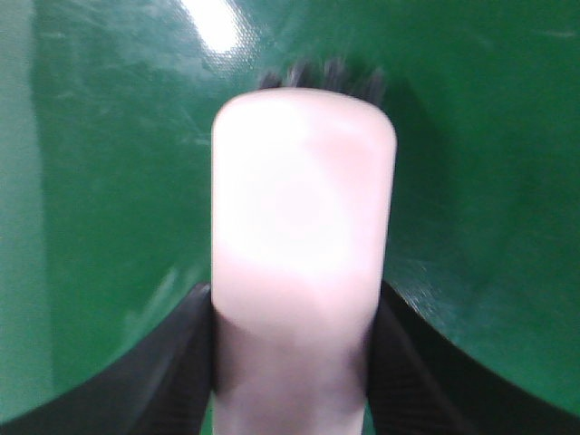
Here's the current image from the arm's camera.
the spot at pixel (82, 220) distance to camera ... 18 centimeters
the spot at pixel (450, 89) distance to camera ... 15 centimeters
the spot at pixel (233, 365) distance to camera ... 8 centimeters
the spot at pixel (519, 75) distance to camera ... 14 centimeters
